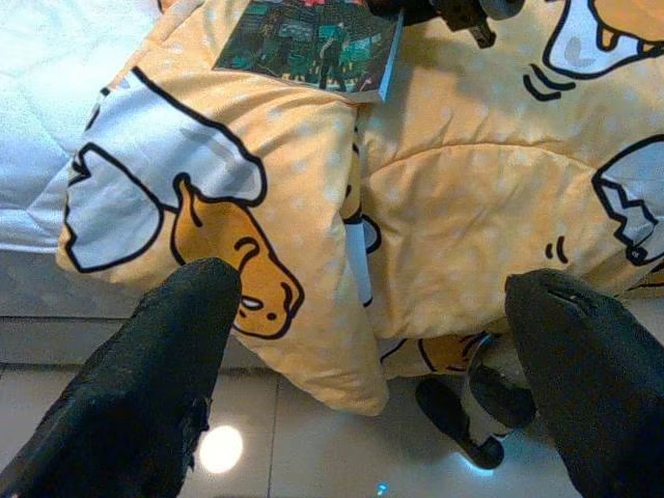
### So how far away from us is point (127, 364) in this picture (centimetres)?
6.2 cm

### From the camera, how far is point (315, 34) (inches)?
13.2 in

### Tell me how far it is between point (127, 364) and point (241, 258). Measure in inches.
11.5 in

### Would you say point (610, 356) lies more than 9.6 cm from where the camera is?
No

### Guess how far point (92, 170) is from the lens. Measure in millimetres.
333 mm

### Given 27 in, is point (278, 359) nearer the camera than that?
Yes

